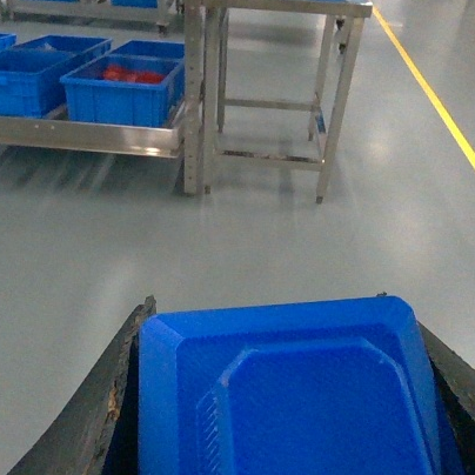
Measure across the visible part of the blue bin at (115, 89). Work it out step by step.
True size ≈ 39.5 cm
Opposite edges: (64, 85), (177, 95)
Size in the image = √((177 − 64)² + (95 − 85)²) = 113 px
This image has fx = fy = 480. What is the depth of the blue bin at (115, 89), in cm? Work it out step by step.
Depth = focal length × true size ÷ size in the image = 480 × 39.5 ÷ 113 = 167.8 cm
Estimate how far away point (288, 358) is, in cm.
6.7
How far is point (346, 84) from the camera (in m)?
1.659
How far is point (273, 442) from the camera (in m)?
0.062
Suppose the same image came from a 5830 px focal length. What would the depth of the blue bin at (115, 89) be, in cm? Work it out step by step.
Depth = focal length × true size ÷ size in the image = 5830 × 39.5 ÷ 113 = 2037.9 cm
